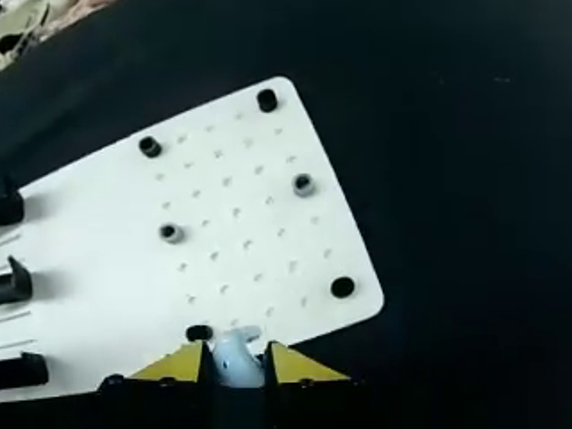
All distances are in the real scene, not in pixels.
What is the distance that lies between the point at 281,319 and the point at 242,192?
7.6cm

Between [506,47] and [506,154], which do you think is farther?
[506,47]

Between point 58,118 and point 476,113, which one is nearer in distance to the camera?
point 476,113

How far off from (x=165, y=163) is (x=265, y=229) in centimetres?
7.8

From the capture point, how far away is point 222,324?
0.20 metres

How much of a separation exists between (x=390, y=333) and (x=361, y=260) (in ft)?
0.15

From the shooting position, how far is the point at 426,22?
24.8 centimetres

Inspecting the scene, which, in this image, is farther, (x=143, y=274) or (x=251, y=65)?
(x=251, y=65)

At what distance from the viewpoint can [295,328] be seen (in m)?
0.20

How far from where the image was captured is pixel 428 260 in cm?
20.4

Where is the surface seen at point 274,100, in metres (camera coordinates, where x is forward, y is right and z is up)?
(0.223, -0.006, 0.069)

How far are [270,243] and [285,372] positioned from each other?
0.12m

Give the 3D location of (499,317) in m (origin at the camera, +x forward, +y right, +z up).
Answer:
(0.191, 0.127, -0.060)

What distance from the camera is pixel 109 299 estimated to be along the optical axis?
8.19 inches

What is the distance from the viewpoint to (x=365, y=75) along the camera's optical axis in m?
0.24

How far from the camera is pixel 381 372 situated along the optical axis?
7.51 inches

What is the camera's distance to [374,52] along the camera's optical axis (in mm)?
244

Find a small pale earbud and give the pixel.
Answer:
[235, 356]
